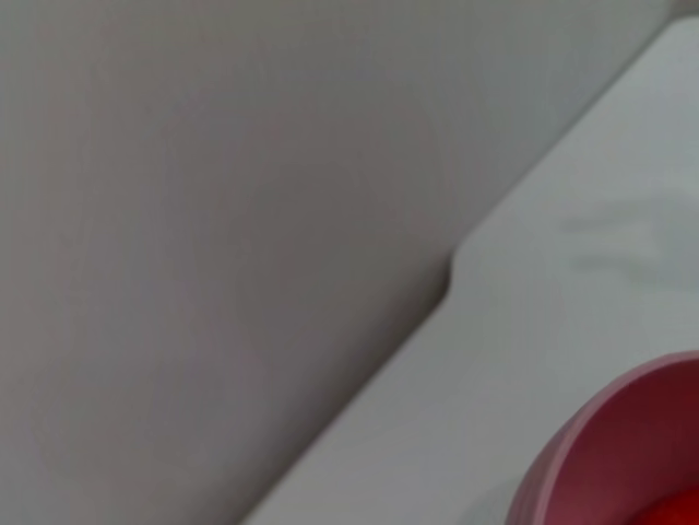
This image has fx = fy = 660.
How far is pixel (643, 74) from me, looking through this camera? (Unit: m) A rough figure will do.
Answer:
0.58
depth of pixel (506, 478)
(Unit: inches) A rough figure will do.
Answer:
14
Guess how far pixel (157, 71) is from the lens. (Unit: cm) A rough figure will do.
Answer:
28
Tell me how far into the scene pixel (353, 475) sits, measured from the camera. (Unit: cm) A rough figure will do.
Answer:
37
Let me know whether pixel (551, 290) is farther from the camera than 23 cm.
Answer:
yes
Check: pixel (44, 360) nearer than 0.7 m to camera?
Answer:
yes
